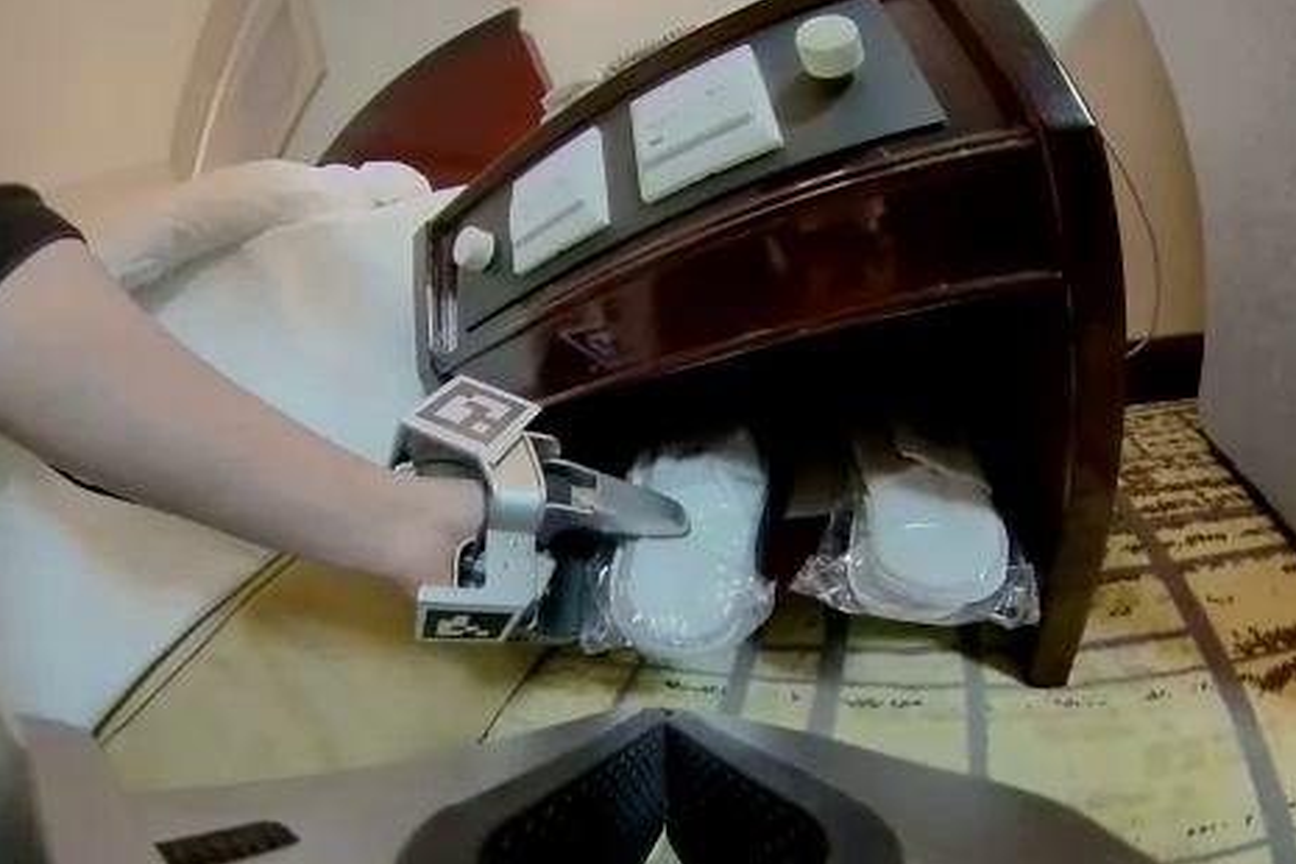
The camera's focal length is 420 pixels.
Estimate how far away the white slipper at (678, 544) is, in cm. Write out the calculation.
True span ~ 9.2 cm
Endpoints: (619, 547), (756, 541)
Span in pixels = sqrt((756 - 619)**2 + (547 - 541)**2) = 137 px
Depth = focal length * true span / span in pixels = 420 * 9.2 / 137 = 28.2 cm
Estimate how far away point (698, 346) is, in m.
0.247
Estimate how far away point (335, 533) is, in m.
0.194
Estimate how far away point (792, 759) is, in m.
0.073
